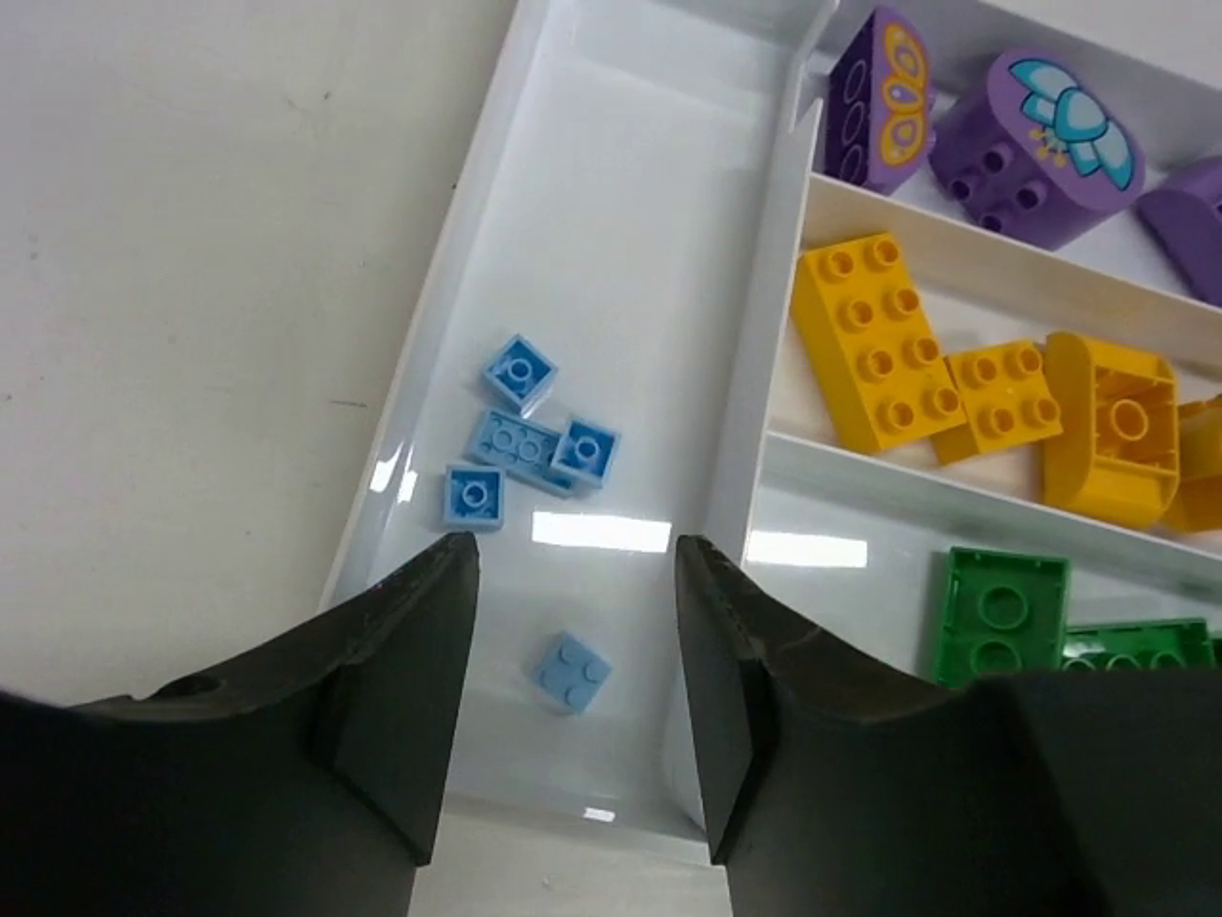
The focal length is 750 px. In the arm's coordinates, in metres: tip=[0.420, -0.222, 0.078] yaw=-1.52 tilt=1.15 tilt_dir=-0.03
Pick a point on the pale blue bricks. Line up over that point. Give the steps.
Pale blue bricks: at (526, 444)
Where the gripper would land: (553, 583)
Offset right in the picture: about -0.009 m
Offset up in the picture: about 0.039 m
Picture right, in the arm's axes = (cos(yaw), sin(yaw)) = (cos(-1.52), sin(-1.52)) = (0.051, -0.999)
Picture up, in the arm's axes = (-sin(yaw), cos(yaw)) = (0.999, 0.051)
Move = offset right * picture right + offset up * picture up = -0.009 * (0.051, -0.999) + 0.039 * (0.999, 0.051) = (0.039, 0.011) m
Goal = tip + move = (0.420, -0.222) + (0.039, 0.011) = (0.459, -0.211) m
Length of the move = sqrt(0.039^2 + 0.011^2) = 0.041 m
Already lined up (within 0.02 m)? 0.041 >= 0.02, so no
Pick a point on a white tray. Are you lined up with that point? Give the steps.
White tray: at (650, 211)
Where the gripper would land: (553, 583)
Offset right in the picture: about 0.029 m
Offset up in the picture: about 0.119 m
Picture right, in the arm's axes = (cos(yaw), sin(yaw)) = (cos(-1.52), sin(-1.52)) = (0.051, -0.999)
Picture up, in the arm's axes = (-sin(yaw), cos(yaw)) = (0.999, 0.051)
Move = offset right * picture right + offset up * picture up = 0.029 * (0.051, -0.999) + 0.119 * (0.999, 0.051) = (0.120, -0.023) m
Goal = tip + move = (0.420, -0.222) + (0.120, -0.023) = (0.540, -0.245) m
Length of the move = sqrt(0.120^2 + (-0.023)^2) = 0.122 m
Lined up (within 0.02 m)? 0.122 >= 0.02, so no
